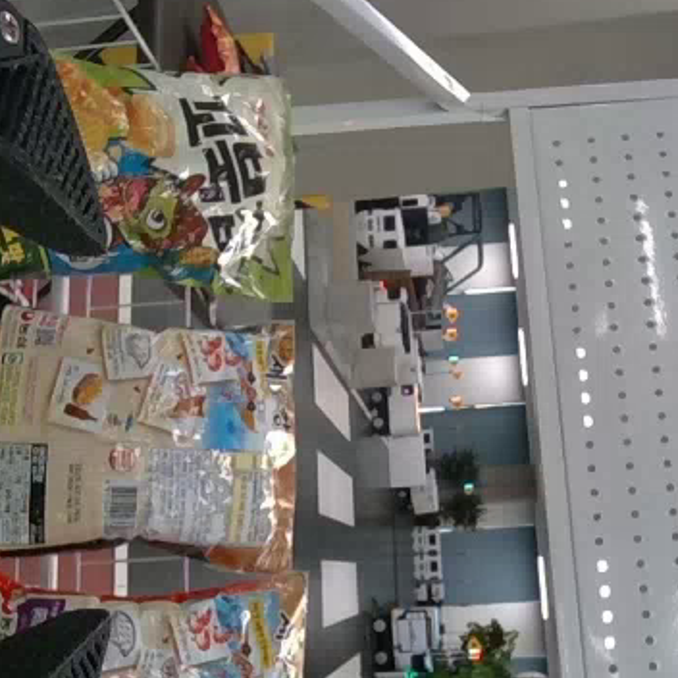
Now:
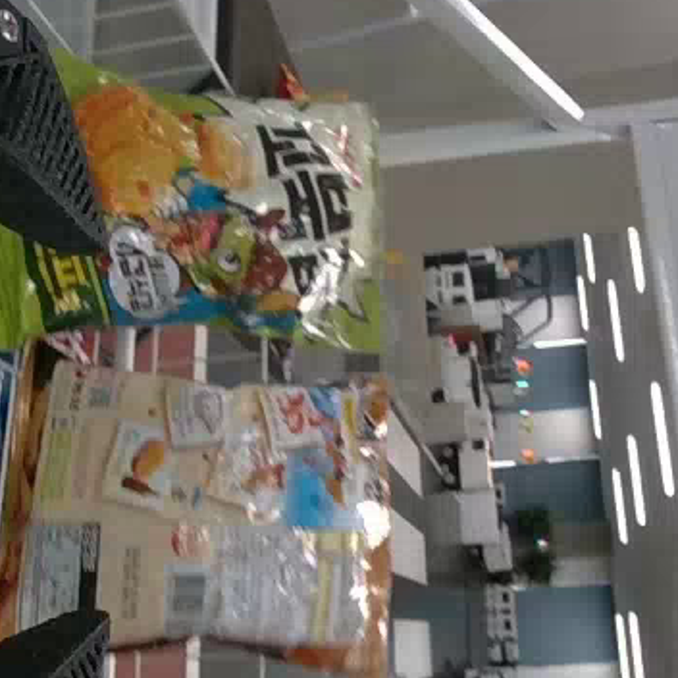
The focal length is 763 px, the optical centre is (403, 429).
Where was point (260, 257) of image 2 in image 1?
[183, 216]
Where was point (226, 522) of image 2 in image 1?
[155, 444]
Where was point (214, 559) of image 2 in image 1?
[145, 474]
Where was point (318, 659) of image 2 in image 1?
[233, 559]
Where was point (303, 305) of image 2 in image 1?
[221, 259]
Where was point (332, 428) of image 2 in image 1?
[245, 367]
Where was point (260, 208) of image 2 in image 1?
[183, 174]
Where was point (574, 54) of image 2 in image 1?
[500, 8]
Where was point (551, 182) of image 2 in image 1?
[477, 133]
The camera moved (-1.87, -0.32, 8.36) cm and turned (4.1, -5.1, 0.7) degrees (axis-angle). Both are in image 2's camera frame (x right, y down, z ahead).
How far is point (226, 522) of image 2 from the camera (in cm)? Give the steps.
In image 1: (155, 444)
Lens distortion: small
Corrected for the turn = (155, 444) rotated by (-4.1, 5.1, -0.7) degrees = (228, 500)
Shift in y = 500 - 522 = -22 px
Pixels from centre = 500 - 429 = 71 px
Depth = (focal length · move down - pixels from centre · move ahead) / shift = (763 · (-0.32) - 71 · 8.36) / (-22) = (-244.16 - 593.56) / (-22) = -837.72 / (-22) = 38.1 cm
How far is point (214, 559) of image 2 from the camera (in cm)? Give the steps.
In image 1: (145, 474)
Lens distortion: small
Corrected for the turn = (145, 474) rotated by (-4.1, 5.1, -0.7) degrees = (218, 530)
Shift in y = 530 - 559 = -29 px
Pixels from centre = 530 - 429 = 101 px
Depth = (focal length · move down - pixels from centre · move ahead) / shift = (763 · (-0.32) - 101 · 8.36) / (-29) = (-244.16 - 844.36) / (-29) = -1088.52 / (-29) = 37.5 cm
